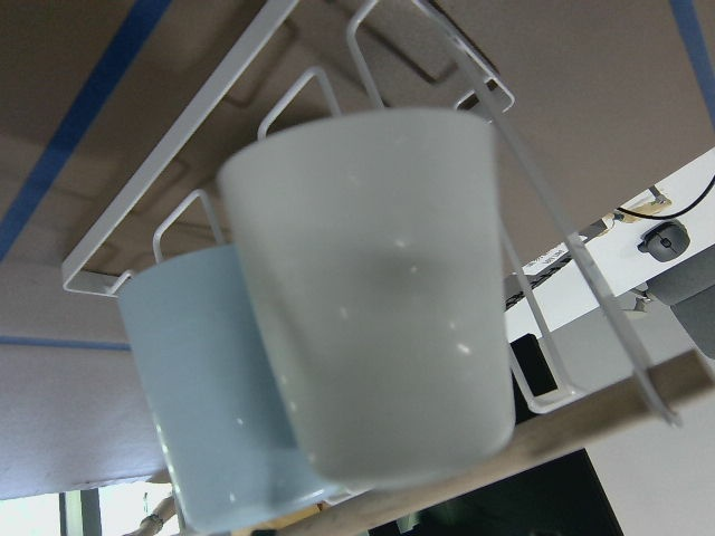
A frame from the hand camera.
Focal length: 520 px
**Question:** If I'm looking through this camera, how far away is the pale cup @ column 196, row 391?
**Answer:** about 15.3 centimetres

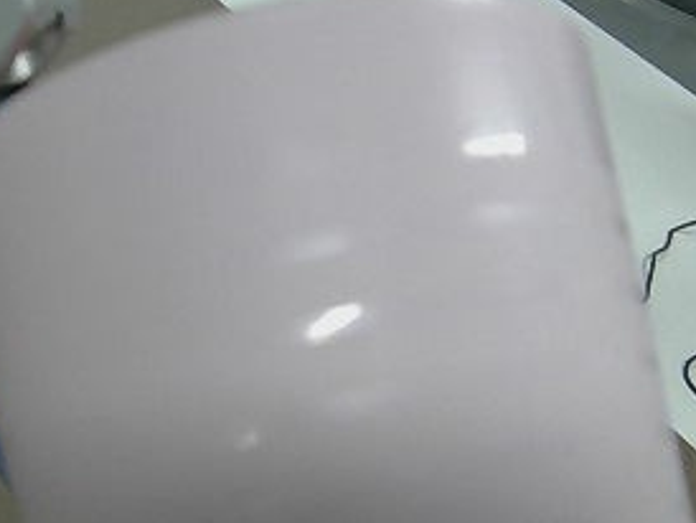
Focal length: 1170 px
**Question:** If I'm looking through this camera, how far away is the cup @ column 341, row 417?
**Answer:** about 10.5 centimetres

